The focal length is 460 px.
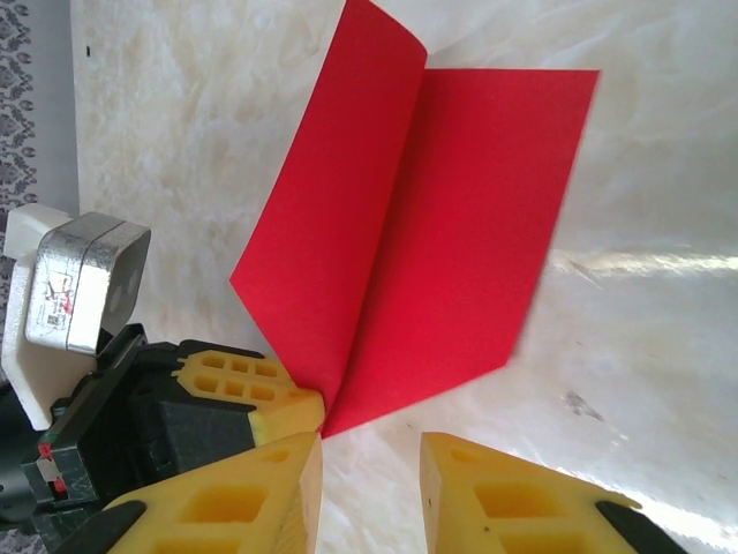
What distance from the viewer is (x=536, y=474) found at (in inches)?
2.78

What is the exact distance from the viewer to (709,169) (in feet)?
0.381

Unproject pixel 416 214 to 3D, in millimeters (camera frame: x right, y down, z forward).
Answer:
(19, -27, 182)

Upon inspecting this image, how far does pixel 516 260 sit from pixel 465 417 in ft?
0.206

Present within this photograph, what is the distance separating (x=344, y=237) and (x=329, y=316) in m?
0.033

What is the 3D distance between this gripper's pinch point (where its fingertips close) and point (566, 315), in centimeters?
8.4

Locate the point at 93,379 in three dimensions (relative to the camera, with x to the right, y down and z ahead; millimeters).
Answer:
(-109, 38, 177)

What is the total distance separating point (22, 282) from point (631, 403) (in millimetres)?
187

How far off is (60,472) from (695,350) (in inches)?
7.38

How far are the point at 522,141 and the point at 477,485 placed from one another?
0.390ft

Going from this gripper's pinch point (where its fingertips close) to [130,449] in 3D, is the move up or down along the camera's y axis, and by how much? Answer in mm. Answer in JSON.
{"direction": "down", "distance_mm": 27}

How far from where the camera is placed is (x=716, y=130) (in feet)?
0.377

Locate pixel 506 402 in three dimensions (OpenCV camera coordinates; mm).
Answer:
(48, 42, 159)

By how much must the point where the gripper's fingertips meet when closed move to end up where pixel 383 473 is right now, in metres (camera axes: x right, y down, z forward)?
(0.006, 0.051, 0.110)

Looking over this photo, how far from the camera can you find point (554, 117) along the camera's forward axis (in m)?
0.144

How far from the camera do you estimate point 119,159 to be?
17.24 inches

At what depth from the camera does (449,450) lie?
0.080 metres

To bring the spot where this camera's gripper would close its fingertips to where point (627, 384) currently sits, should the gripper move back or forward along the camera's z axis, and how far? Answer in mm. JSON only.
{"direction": "forward", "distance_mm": 39}

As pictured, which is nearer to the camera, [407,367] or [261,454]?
[261,454]

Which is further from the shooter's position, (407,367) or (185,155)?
(185,155)

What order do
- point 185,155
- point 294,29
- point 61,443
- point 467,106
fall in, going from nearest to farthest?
1. point 61,443
2. point 467,106
3. point 294,29
4. point 185,155

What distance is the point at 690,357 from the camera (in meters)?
0.121

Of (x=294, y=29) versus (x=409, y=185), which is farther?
(x=294, y=29)

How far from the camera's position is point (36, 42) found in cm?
55.4

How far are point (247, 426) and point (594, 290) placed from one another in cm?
12.9

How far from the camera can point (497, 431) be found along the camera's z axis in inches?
6.40

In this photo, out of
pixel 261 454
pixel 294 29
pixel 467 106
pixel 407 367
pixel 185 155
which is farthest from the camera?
pixel 185 155
